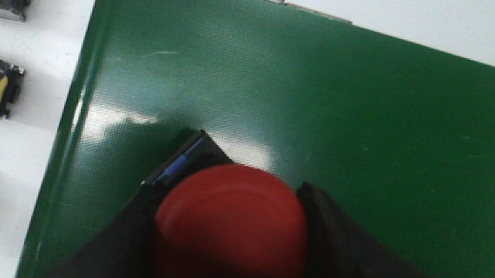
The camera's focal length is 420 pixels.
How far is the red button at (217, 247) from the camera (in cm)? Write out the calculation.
Physical size ≈ 3.8 cm
Edge pixels: (153, 245), (304, 251)
Size in pixels = √((304 - 153)² + (251 - 245)²) = 151 px
Depth = focal length · physical size / size in pixels = 420 · 3.8 / 151 = 10.6 cm
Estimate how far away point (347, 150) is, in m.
0.188
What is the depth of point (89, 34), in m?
0.180
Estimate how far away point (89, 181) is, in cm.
17.2
